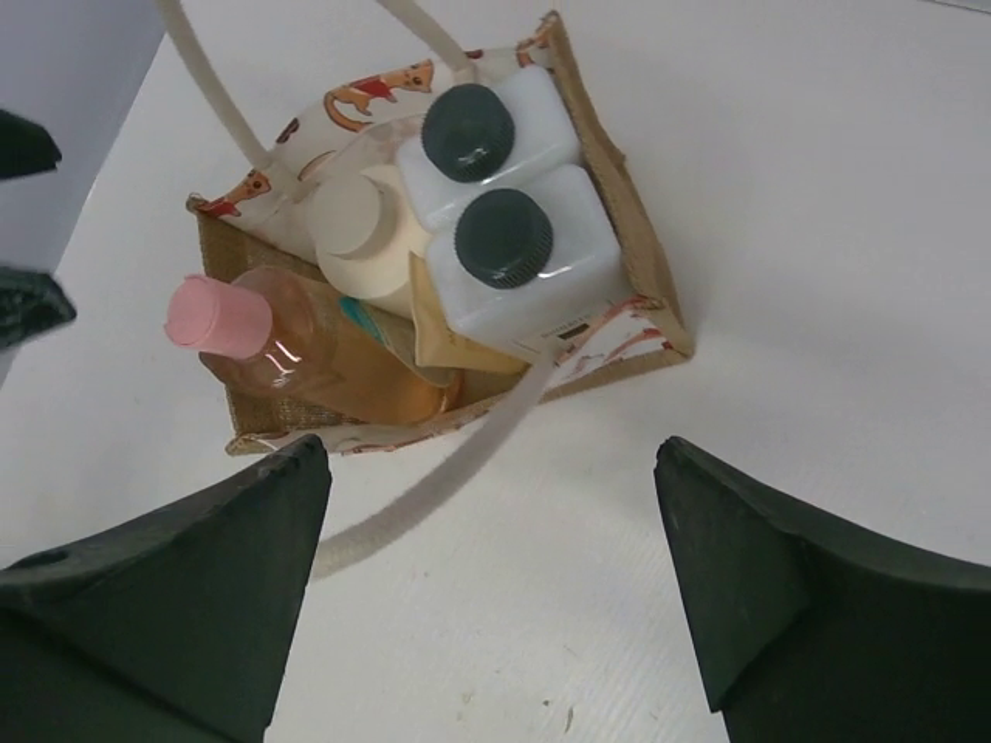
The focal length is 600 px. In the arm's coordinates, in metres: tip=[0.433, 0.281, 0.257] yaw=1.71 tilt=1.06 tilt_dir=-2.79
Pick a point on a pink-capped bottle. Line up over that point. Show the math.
Pink-capped bottle: at (273, 336)
Spot straight below the gripper: (631, 456)
Gap right in the image ≈ -0.126 m
Gap up in the image ≈ 0.049 m
Image right, in the arm's axes = (cos(yaw), sin(yaw)) = (cos(1.71), sin(1.71)) = (-0.139, 0.990)
Image up, in the arm's axes = (-sin(yaw), cos(yaw)) = (-0.990, -0.139)
Move = gap right × image right + gap up × image up = -0.126 × (-0.139, 0.990) + 0.049 × (-0.990, -0.139) = (-0.031, -0.132) m
Goal = tip + move = (0.433, 0.281) + (-0.031, -0.132) = (0.402, 0.149) m
Distance to move = √((-0.031)² + (-0.132)²) = 0.136 m
Already lined up (within 0.02 m)? 0.136 ≥ 0.02, so no
